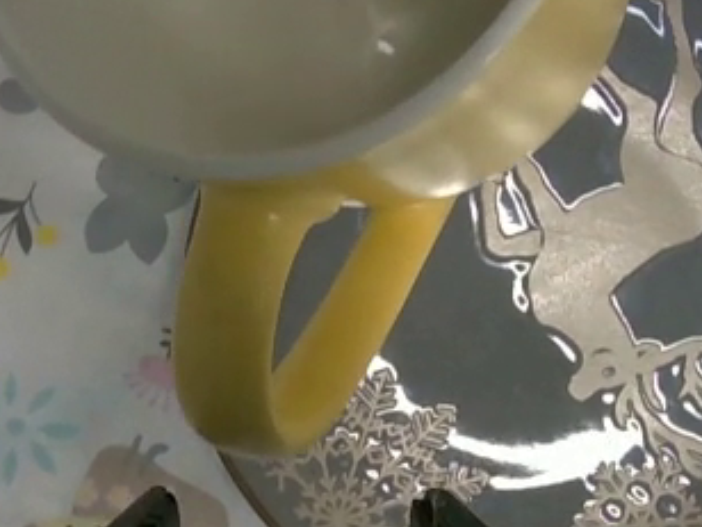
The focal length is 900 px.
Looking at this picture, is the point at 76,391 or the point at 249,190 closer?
the point at 249,190

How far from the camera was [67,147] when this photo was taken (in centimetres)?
28.5

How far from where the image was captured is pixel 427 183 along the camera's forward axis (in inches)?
4.77

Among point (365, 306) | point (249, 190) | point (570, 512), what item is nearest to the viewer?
point (249, 190)

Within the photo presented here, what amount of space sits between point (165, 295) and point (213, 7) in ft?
0.487

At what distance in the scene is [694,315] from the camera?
0.286 meters

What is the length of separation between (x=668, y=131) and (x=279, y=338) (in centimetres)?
13.6

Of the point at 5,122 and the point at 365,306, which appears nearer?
the point at 365,306

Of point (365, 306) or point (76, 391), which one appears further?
point (76, 391)

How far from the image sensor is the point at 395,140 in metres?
0.100

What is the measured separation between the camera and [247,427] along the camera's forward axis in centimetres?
11.5

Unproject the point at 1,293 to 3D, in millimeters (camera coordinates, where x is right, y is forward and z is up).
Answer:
(-113, 285, -10)

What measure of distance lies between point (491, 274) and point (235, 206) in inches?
7.43

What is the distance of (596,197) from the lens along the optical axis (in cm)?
28.7

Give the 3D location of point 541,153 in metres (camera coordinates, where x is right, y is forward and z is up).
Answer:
(0.058, 0.286, 0.033)

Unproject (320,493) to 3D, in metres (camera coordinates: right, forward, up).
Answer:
(-0.010, 0.276, -0.072)

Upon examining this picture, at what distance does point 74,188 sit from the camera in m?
0.285

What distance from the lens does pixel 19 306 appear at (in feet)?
0.935

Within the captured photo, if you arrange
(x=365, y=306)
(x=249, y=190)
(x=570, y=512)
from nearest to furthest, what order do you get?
1. (x=249, y=190)
2. (x=365, y=306)
3. (x=570, y=512)

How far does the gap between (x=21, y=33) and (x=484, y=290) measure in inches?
7.73

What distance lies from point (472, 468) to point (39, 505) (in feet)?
0.470

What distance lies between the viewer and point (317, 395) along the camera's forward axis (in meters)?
0.135

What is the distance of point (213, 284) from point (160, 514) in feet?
0.133
